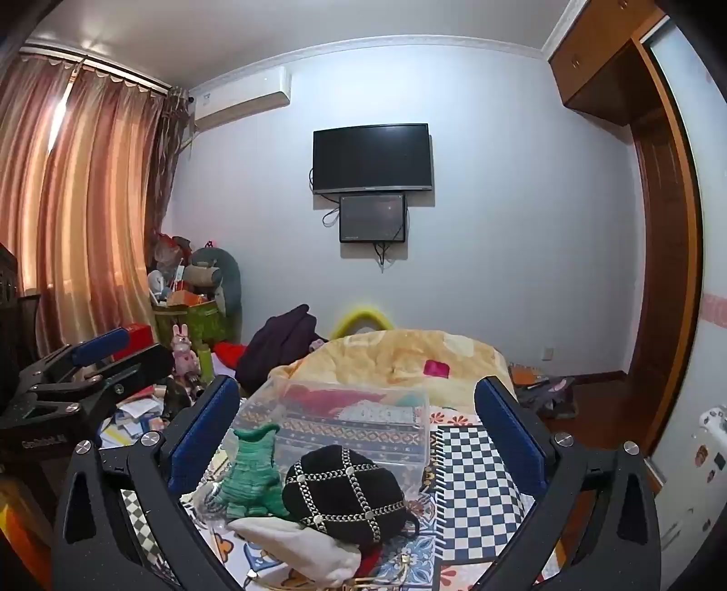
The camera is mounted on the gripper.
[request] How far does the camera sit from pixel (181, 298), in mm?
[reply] It's roughly 1499 mm from the lens.
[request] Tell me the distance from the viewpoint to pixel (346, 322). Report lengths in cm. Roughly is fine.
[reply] The camera is 181 cm from pixel (346, 322).
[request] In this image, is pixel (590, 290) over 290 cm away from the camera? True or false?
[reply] false
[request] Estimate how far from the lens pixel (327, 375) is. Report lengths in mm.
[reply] Depth: 898 mm.
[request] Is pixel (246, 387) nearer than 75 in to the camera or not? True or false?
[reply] true
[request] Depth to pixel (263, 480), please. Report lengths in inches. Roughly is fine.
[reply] Maybe 9 in.
